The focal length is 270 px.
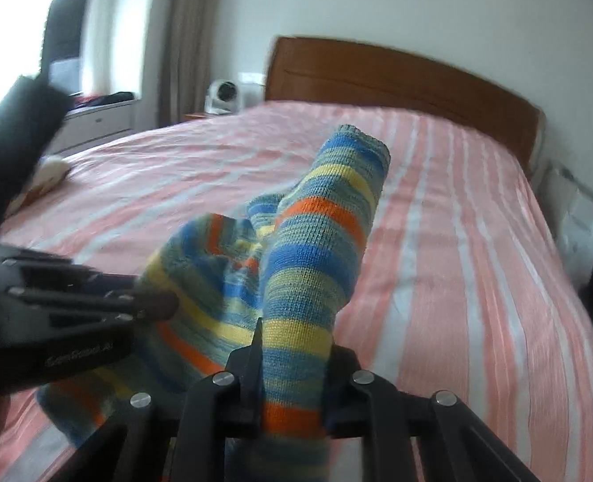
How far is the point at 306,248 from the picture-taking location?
0.088 meters

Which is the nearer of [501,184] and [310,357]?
[310,357]

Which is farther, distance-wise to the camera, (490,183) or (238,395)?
(490,183)

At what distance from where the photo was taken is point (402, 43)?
122.8 cm

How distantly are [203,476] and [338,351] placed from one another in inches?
2.50

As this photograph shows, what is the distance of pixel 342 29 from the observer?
4.354 feet

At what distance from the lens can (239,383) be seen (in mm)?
72

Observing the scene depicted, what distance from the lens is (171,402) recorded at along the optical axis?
0.211 feet

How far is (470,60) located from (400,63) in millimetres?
448

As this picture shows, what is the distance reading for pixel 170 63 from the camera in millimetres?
1600

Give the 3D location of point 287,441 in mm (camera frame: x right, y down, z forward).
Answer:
(-2, 60, 67)

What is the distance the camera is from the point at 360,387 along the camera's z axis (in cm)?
7.0

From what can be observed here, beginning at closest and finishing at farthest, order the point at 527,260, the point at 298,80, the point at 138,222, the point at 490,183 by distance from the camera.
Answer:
the point at 138,222 < the point at 527,260 < the point at 490,183 < the point at 298,80

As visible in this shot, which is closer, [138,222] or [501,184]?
[138,222]

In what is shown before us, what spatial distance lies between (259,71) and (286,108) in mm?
558

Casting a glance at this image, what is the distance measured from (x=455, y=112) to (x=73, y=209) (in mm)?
1651

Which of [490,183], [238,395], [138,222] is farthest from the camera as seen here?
[490,183]

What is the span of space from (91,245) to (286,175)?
0.404 meters

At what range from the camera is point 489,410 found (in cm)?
17.8

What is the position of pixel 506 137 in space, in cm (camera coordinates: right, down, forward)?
(118.3, -59.9, 113.5)

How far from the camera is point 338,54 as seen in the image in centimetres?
134.5

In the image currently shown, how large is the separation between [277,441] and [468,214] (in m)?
0.727

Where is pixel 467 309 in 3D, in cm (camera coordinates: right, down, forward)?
(22.7, 8.8, 30.7)
